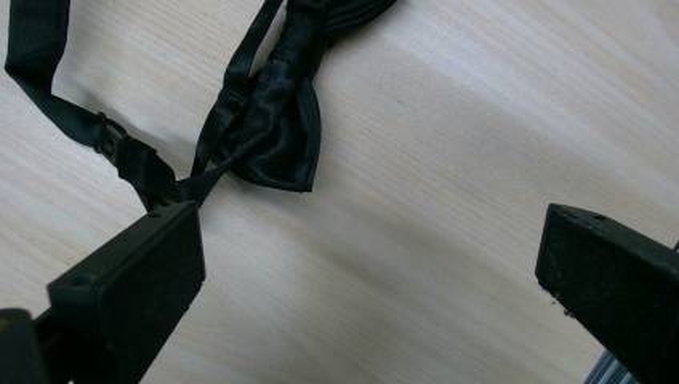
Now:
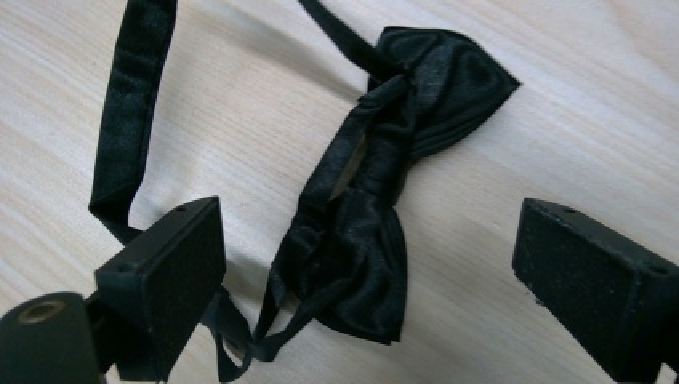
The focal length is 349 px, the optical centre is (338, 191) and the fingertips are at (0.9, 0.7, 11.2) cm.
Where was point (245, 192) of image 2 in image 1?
[174, 72]
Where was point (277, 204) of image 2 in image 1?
[205, 83]
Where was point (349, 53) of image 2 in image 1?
out of view
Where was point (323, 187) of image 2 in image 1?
[244, 60]
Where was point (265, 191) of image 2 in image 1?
[193, 71]
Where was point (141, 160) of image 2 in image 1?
[62, 25]
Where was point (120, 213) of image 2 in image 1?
[42, 81]
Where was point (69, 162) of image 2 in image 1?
out of view
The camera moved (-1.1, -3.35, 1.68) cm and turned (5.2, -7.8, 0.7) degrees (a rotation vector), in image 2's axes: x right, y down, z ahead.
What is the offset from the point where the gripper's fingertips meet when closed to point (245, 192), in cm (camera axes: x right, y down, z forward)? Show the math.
Match in image 1: (174, 72)
Lens distortion: small
Without the rotation = (174, 72) rotated by (-5.2, 7.8, -0.7) degrees = (231, 113)
Shift in y = 113 - 192 = -79 px
Pixels from centre = 113 - 191 = -78 px
Depth = (focal length × move down - pixels from centre × move ahead) / shift = (349 × (-3.35) - (-78) × 1.68) / (-79) = (-1169.15 - (-131.04)) / (-79) = -1038.11 / (-79) = 13.1 cm
Right of the camera = (x - centre x) × depth / focal length = (245 - 338) × 13.1 / 349 = -3.5 cm
Down from the camera = (y - centre y) × depth / focal length = (192 - 191) × 13.1 / 349 = 0.0 cm
Offset = (right, down, depth) - fingertips = (-3.5, 0.0, 13.1) - (0.9, 0.7, 11.2) = (-4.4, -0.7, 1.9) cm
Between the fingers? no
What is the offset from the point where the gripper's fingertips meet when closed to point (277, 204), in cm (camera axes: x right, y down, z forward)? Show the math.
Match in image 1: (205, 83)
Lens distortion: small
Without the rotation = (205, 83) rotated by (-5.2, 7.8, -0.7) degrees = (258, 122)
Shift in y = 122 - 204 = -82 px
Pixels from centre = 122 - 191 = -69 px
Depth = (focal length × move down - pixels from centre × move ahead) / shift = (349 × (-3.35) - (-69) × 1.68) / (-82) = (-1169.15 - (-115.92)) / (-82) = -1053.23 / (-82) = 12.8 cm
Right of the camera = (x - centre x) × depth / focal length = (277 - 338) × 12.8 / 349 = -2.2 cm
Down from the camera = (y - centre y) × depth / focal length = (204 - 191) × 12.8 / 349 = 0.5 cm
Offset = (right, down, depth) - fingertips = (-2.2, 0.5, 12.8) - (0.9, 0.7, 11.2) = (-3.1, -0.2, 1.6) cm
Between the fingers? no
